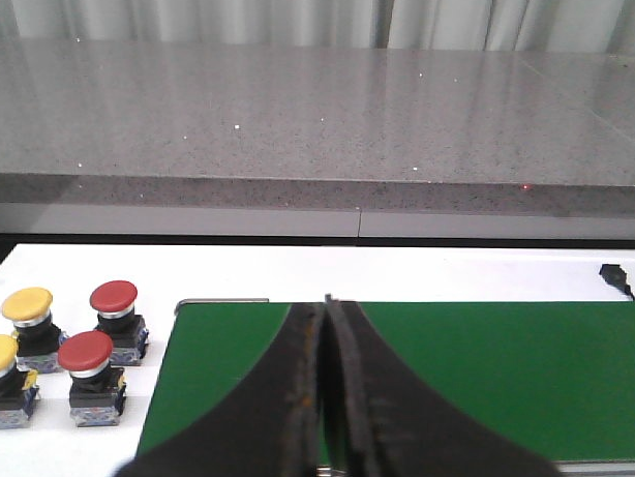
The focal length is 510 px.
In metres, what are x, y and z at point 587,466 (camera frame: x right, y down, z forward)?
(0.173, 0.146, 0.332)

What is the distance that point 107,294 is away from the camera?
1.430 feet

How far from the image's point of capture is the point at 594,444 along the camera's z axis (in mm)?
341

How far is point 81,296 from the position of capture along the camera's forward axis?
1.782ft

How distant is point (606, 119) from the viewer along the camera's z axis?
2.518ft

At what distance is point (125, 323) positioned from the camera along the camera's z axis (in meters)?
0.446

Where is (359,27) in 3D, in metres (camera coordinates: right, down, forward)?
(0.093, -0.468, 1.111)

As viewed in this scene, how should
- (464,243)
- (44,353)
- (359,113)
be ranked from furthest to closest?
(359,113) → (464,243) → (44,353)

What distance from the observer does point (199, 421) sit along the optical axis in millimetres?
69

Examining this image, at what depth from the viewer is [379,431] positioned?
0.067m

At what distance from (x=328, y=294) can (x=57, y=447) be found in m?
0.267

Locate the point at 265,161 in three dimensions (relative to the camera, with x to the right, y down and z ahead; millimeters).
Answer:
(-63, -93, 610)

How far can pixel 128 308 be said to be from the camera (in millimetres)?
438

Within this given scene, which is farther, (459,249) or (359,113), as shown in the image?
(359,113)

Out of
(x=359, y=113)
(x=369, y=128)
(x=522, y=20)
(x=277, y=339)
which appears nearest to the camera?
(x=277, y=339)

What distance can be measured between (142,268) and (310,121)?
0.312m

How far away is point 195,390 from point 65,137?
43.9cm

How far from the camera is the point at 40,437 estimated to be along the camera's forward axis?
1.332 feet

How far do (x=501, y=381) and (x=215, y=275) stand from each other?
0.326 m

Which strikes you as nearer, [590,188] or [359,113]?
[590,188]

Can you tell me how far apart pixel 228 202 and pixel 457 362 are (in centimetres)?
32.5

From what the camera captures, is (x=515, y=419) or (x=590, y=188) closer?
(x=515, y=419)

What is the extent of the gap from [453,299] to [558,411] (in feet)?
0.676
